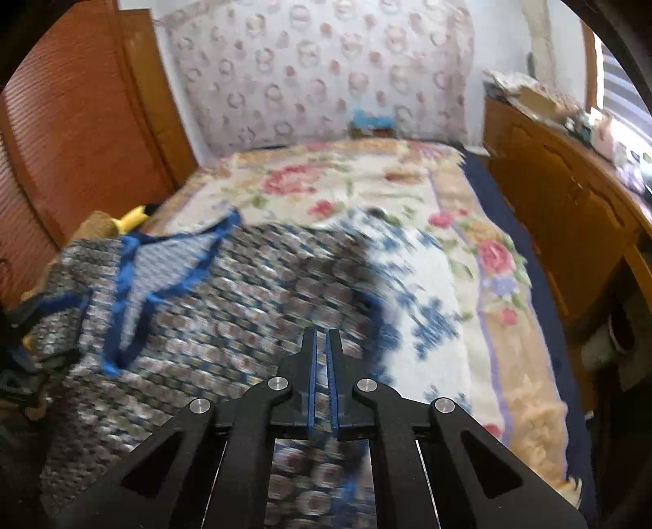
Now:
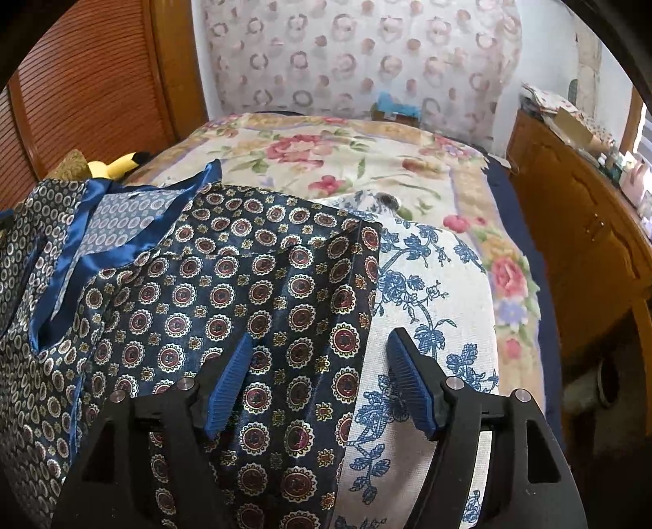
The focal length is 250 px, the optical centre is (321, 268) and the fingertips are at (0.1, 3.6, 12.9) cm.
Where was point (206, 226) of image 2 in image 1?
[244, 257]
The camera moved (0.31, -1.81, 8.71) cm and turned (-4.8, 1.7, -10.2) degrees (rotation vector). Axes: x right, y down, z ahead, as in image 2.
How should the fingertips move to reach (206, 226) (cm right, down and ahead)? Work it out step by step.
Same point in image 1: (244, 257)
Lens distortion: too large to triangulate
Depth ≈ 15.3 cm
Right of the camera ≈ -7.6 cm
Down from the camera ≈ -2.8 cm
From the fingertips = (right, down, depth) − fingertips = (-7.6, -2.8, 15.3) − (0.1, 3.6, 12.9) = (-7.7, -6.4, 2.4) cm
If I closed now, would that point be between the fingertips? no
